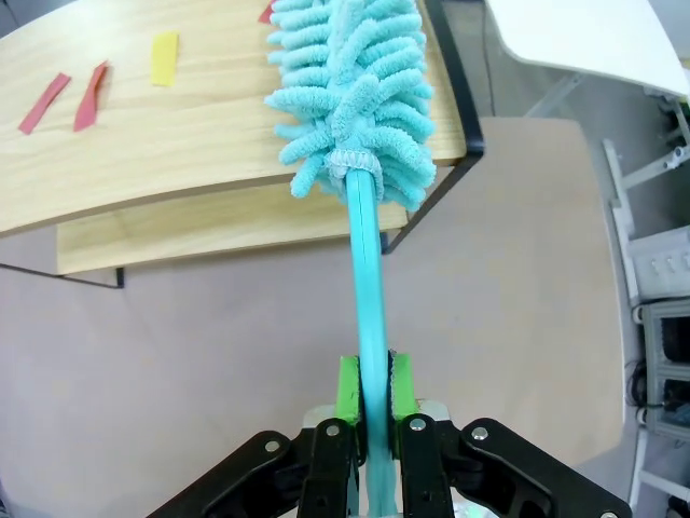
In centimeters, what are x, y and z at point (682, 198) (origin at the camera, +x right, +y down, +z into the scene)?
(191.6, -38.6, 162.7)

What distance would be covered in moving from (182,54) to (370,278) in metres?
0.199

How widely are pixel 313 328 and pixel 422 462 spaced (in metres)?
0.453

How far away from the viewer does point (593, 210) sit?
1.924ft

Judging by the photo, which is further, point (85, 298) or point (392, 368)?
point (85, 298)

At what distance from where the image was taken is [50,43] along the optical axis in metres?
0.209

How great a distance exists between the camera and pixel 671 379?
1318 millimetres

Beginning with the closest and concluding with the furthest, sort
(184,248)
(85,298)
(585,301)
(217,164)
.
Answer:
(217,164)
(184,248)
(85,298)
(585,301)

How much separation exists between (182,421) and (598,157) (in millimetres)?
2002

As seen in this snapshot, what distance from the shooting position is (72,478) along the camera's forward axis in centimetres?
47.6

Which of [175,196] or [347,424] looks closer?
[347,424]

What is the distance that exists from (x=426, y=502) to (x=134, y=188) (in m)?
0.209

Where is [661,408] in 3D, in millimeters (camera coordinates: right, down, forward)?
(1476, 674, 1330)

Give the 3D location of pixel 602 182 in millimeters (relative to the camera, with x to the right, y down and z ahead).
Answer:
(1233, -401, 1600)

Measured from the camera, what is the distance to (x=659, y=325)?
4.527 feet

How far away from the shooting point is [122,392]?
504mm

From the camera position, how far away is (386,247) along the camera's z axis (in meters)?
0.550

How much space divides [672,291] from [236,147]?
1883 millimetres

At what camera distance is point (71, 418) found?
1.607ft

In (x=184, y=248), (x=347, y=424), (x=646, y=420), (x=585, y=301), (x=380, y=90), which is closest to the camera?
(x=347, y=424)

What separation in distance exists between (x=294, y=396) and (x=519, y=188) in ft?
1.533

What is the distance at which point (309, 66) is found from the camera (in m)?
0.142

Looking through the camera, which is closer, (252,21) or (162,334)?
(252,21)
